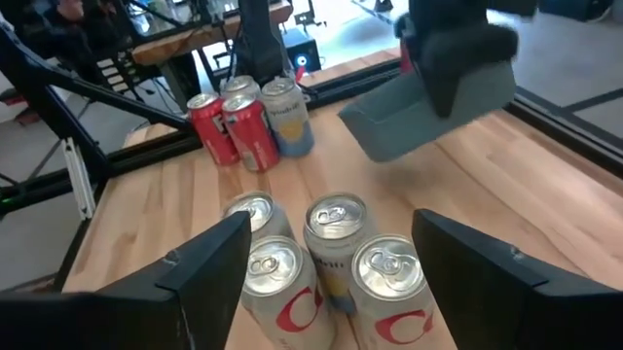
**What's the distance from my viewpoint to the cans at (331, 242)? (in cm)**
24.4 cm.

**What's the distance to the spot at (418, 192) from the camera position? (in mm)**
421 mm.

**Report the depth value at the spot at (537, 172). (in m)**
0.401 m.

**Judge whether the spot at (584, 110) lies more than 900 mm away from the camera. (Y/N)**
Y.

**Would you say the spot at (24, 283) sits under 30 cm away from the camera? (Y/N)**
N.

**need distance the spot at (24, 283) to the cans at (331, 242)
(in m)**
0.500 m.

